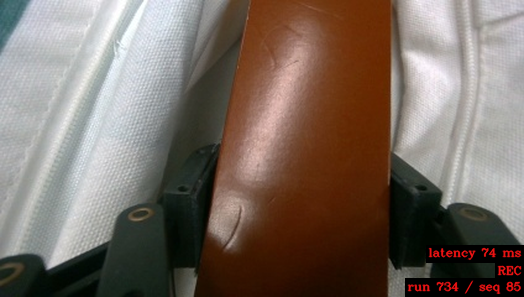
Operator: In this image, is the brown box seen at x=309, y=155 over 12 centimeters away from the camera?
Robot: no
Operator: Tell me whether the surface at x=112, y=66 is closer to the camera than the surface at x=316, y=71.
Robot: no
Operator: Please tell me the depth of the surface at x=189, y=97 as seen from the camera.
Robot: 13.8 centimeters
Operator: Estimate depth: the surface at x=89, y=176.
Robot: 10.0 centimeters
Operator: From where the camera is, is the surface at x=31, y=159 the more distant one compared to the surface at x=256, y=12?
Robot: yes
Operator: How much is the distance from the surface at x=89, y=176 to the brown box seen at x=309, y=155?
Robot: 8.2 centimeters
